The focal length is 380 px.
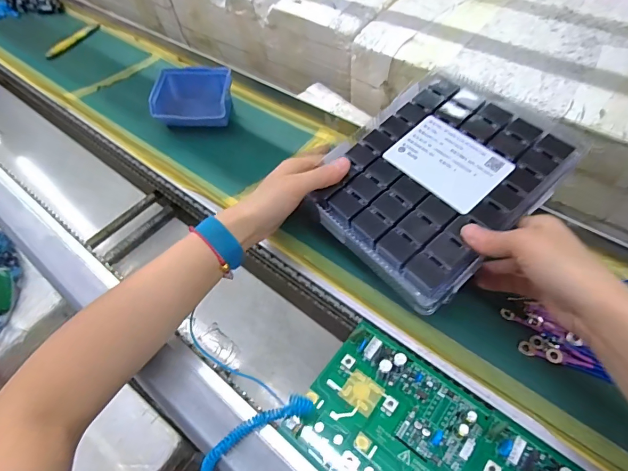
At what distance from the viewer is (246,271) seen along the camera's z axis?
0.53 m

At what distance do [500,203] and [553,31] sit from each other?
0.33 m

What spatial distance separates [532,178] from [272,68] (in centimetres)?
57.1

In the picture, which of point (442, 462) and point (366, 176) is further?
point (366, 176)

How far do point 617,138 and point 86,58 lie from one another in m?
0.88

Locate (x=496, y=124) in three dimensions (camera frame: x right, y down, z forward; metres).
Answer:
(0.178, -0.108, 0.371)

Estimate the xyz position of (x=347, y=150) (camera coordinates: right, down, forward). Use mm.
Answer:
(34, -87, 391)

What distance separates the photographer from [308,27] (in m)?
0.59

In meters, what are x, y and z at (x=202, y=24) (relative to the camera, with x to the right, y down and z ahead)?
(-0.229, -0.433, 0.779)

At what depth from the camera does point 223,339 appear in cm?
46.9

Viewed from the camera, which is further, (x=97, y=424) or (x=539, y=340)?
(x=97, y=424)

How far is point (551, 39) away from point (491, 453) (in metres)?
0.49

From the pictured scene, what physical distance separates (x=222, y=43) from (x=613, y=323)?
79.5cm

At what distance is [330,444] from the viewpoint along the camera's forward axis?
306 mm

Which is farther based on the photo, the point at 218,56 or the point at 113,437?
the point at 218,56

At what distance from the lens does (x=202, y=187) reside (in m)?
0.46

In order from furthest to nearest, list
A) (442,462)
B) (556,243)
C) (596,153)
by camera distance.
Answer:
(596,153), (442,462), (556,243)

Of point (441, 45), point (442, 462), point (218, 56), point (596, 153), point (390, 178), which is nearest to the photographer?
point (442, 462)

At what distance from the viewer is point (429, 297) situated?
0.32m

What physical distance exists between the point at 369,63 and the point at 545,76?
22.2 cm

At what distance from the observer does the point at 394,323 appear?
1.151ft

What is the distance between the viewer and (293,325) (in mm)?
471

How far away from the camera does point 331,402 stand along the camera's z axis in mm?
324
